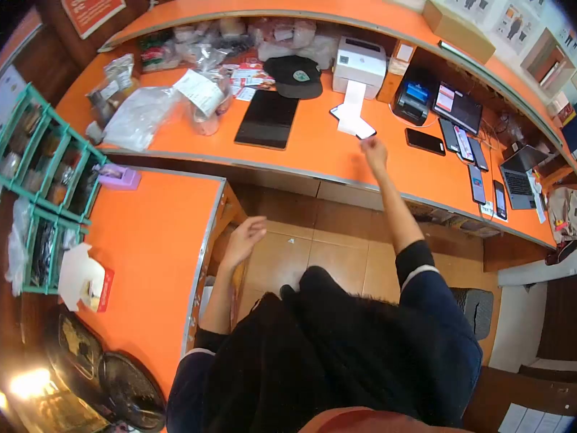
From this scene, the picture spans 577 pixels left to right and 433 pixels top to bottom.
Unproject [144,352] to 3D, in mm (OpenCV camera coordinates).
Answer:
(-513, 469, 547)

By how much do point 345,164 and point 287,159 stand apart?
0.578 feet

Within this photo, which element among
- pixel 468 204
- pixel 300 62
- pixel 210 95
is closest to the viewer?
pixel 210 95

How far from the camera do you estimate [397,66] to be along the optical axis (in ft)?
1.782

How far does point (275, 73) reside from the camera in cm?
71.8

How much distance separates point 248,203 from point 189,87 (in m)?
1.077

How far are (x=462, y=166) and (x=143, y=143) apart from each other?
3.835 feet

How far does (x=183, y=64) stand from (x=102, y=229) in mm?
810

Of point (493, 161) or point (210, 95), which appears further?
point (493, 161)

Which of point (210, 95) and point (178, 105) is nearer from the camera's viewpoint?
point (210, 95)

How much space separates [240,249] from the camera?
0.452 metres

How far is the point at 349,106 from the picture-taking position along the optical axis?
0.668m

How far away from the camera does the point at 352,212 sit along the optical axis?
137.7 centimetres

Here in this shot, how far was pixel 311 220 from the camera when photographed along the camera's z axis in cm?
152.5

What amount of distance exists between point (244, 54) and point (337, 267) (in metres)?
1.341

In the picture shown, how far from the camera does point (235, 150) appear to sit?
2.110 feet

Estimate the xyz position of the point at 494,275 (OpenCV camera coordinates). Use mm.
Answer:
(1848, 510, 1279)

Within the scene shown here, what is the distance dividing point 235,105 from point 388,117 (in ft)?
1.802

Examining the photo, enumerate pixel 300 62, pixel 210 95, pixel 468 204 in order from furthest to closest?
1. pixel 300 62
2. pixel 468 204
3. pixel 210 95

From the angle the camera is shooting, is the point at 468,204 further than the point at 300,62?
No

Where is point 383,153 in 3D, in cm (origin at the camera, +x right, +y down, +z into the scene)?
(23.0, -15.5, 48.9)

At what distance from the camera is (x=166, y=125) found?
2.107 feet

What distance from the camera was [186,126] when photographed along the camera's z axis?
64.1 cm
